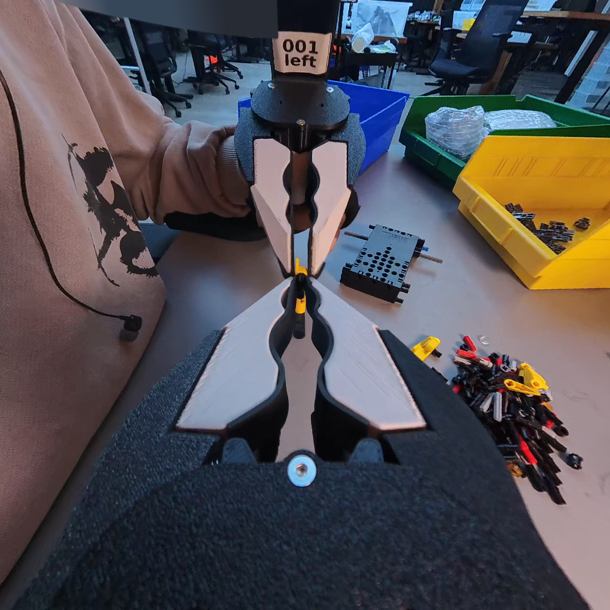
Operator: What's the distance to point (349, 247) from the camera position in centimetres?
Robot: 34.6 cm
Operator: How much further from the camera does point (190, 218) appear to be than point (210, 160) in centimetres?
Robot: 5.8 cm
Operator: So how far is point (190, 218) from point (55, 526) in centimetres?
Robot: 31.6 cm
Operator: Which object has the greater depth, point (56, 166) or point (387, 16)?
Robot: point (387, 16)
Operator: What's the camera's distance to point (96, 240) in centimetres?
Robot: 20.0 cm
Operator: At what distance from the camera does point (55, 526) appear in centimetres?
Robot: 15.2 cm
